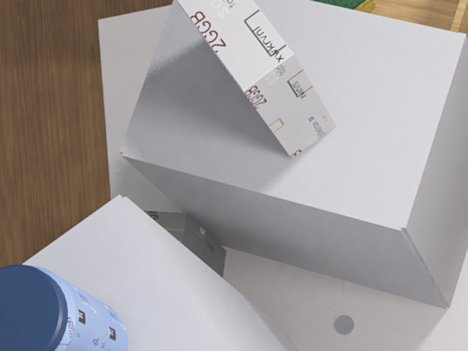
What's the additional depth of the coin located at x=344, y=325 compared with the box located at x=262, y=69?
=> Around 0.53 m, I think.
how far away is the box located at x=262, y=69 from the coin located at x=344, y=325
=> roughly 0.61 m
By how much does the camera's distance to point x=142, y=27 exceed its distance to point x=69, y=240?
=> That's about 0.77 m.
